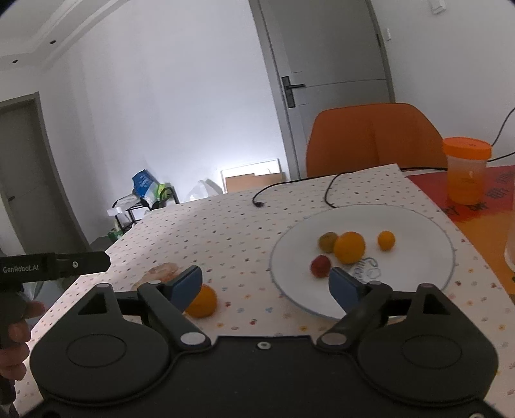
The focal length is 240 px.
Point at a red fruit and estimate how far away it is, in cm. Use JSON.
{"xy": [321, 266], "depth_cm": 25.7}
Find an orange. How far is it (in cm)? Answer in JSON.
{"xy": [349, 246], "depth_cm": 25.9}
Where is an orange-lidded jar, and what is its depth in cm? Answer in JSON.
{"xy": [467, 176], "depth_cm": 29.6}
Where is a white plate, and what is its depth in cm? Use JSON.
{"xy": [421, 256], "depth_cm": 23.2}
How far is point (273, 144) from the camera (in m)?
1.74
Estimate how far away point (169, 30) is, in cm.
140.9
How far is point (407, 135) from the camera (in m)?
0.65
